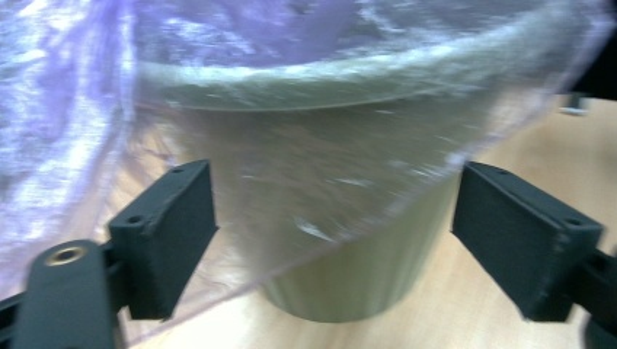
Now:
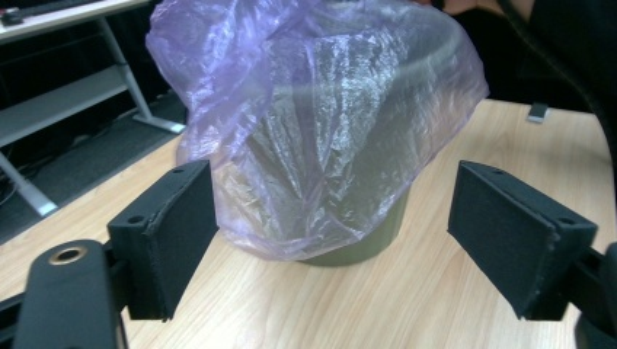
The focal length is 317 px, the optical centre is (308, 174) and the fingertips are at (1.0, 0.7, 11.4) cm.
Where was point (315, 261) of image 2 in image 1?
[313, 311]
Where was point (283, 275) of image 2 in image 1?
[270, 332]
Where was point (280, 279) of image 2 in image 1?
[266, 338]
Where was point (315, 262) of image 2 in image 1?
[313, 313]
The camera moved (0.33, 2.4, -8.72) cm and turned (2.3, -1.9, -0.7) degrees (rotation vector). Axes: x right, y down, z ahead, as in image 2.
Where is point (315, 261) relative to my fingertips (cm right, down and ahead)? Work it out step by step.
In image 1: (313, 311)
Lens distortion: small
Corrected for the turn = (313, 311) rotated by (-2.3, 1.9, 0.7) degrees = (322, 327)
Disparity in y = 327 - 261 = 66 px
Pixels from centre = 327 - 174 = 153 px
Depth = (focal length * move down - pixels from centre * move ahead) / disparity = (317 * 2.4 - 153 * (-8.72)) / 66 = (760.8 - (-1334.16)) / 66 = 2094.96 / 66 = 31.7 cm
Right of the camera = (x - centre x) * depth / focal length = (315 - 308) * 31.7 / 317 = 0.7 cm
Down from the camera = (y - centre y) * depth / focal length = (261 - 174) * 31.7 / 317 = 8.7 cm
Offset = (right, down, depth) - fingertips = (0.7, 8.7, 31.7) - (1.0, 0.7, 11.4) = (-0.3, 8.0, 20.3) cm
Between the fingers? no
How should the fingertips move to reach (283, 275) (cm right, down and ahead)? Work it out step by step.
In image 1: (270, 332)
Lens distortion: small
Corrected for the turn = (270, 332) rotated by (-2.3, 1.9, 0.7) degrees = (278, 347)
Disparity in y = 347 - 275 = 72 px
Pixels from centre = 347 - 174 = 173 px
Depth = (focal length * move down - pixels from centre * move ahead) / disparity = (317 * 2.4 - 173 * (-8.72)) / 72 = (760.8 - (-1508.56)) / 72 = 2269.36 / 72 = 31.5 cm
Right of the camera = (x - centre x) * depth / focal length = (283 - 308) * 31.5 / 317 = -2.5 cm
Down from the camera = (y - centre y) * depth / focal length = (275 - 174) * 31.5 / 317 = 10.0 cm
Offset = (right, down, depth) - fingertips = (-2.5, 10.0, 31.5) - (1.0, 0.7, 11.4) = (-3.5, 9.3, 20.1) cm
Between the fingers? no
